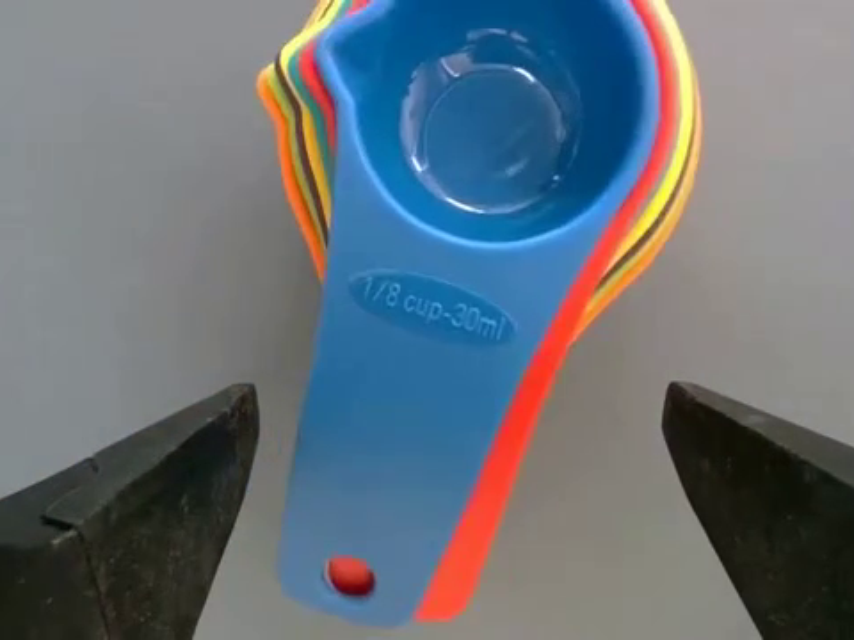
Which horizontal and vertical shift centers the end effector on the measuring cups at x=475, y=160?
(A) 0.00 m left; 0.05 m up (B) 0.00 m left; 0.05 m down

A

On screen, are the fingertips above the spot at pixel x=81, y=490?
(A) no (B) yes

B

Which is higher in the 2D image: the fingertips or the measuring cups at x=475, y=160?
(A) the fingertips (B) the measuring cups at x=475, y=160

B

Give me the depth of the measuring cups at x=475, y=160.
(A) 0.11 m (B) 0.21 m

A

